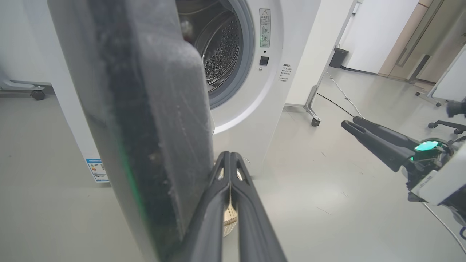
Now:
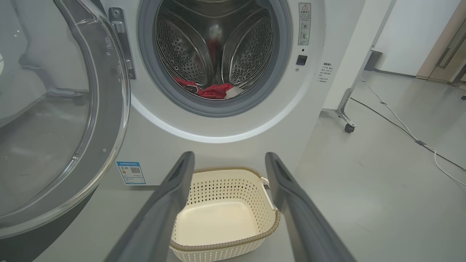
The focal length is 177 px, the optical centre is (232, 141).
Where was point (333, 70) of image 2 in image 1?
[292, 71]
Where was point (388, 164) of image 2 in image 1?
[347, 154]
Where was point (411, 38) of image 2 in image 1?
[374, 38]
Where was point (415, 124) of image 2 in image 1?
[374, 118]
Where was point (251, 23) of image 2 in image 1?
[221, 21]
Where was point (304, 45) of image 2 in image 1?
[265, 47]
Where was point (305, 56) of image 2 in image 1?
[267, 58]
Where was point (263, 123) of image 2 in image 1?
[232, 119]
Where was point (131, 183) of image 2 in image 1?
[102, 180]
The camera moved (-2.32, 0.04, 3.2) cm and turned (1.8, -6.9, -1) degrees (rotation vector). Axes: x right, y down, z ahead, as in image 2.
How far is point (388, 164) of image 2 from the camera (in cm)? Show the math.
Match in image 1: (347, 154)
Lens distortion: small
Corrected for the turn = (347, 154) rotated by (-1.8, 6.9, 1) degrees = (380, 163)
Shift in x = 380 − 388 = -8 px, too small to triangulate
Depth by eye ≈ 88.7 cm
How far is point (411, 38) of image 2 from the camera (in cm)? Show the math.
Match in image 1: (374, 38)
Lens distortion: too large to triangulate
Depth by eye ≈ 236.5 cm
